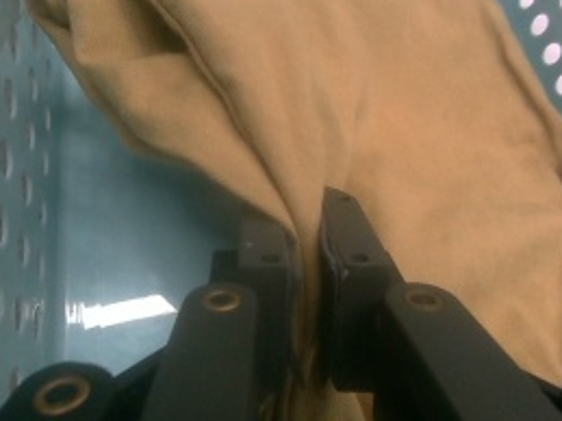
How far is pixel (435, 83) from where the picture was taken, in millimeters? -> ~178 mm
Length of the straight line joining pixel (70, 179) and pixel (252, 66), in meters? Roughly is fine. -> ~0.09 m
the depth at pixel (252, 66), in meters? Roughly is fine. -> ~0.09 m
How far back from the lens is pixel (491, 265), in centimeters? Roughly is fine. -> ~14 cm
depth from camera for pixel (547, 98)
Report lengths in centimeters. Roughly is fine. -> ~18 cm
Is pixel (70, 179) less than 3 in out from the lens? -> no
